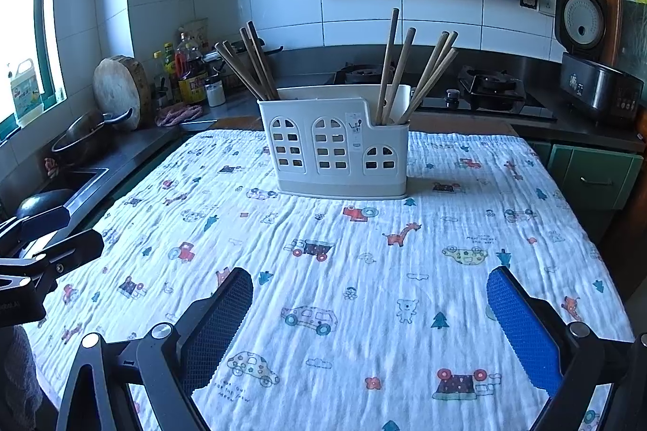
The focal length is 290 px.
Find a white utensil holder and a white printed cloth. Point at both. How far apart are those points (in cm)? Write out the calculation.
White utensil holder: at (327, 147), depth ≈ 36.1 cm
White printed cloth: at (369, 360), depth ≈ 21.0 cm
Difference in the image plane ≈ 19.9 cm
Depth difference = 36.1 - 21.0 = 15.1 cm
Distance = √(difference in the image plane² + depth difference²) = √(19.9² + 15.1²) = 25.0 cm
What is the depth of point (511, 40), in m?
0.983
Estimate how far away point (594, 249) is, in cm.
28.2
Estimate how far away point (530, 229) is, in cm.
32.8
